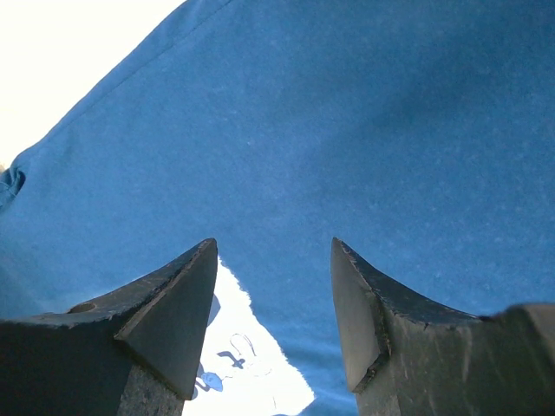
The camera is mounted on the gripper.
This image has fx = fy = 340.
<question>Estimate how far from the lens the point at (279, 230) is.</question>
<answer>about 238 millimetres</answer>
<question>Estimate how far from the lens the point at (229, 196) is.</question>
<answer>about 234 millimetres</answer>
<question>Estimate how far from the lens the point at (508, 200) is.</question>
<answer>about 202 millimetres</answer>
